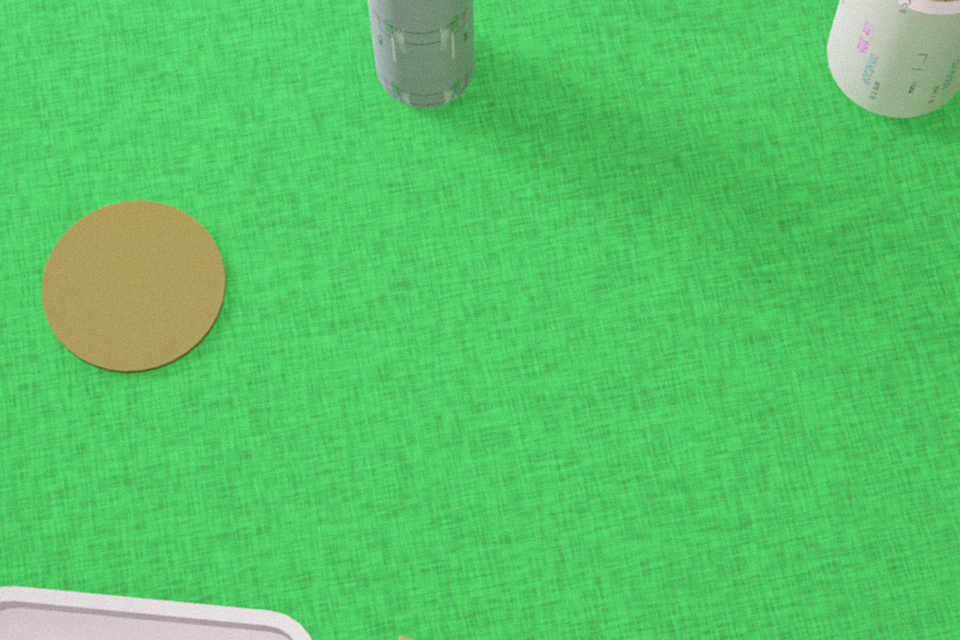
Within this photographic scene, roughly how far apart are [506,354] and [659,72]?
0.180m

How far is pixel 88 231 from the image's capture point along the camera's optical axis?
111.6 centimetres

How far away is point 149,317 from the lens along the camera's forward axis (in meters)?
1.099

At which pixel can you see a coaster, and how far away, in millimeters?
[133,286], 1105 millimeters

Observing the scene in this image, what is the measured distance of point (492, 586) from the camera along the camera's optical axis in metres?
1.051

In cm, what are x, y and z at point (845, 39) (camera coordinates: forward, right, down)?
(110.1, 18.8, -14.4)

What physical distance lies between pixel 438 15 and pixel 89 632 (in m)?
0.345

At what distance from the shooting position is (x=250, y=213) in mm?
1123

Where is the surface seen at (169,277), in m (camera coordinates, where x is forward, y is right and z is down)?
(1.106, -0.160, -0.022)

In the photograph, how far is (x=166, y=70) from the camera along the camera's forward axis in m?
1.153

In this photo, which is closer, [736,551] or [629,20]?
[736,551]

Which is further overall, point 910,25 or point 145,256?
point 145,256

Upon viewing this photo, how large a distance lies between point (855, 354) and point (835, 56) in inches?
6.29

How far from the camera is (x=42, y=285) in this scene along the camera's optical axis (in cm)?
110.6

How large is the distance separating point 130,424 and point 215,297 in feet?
0.257

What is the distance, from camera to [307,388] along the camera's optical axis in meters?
1.088

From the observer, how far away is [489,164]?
1.131 meters
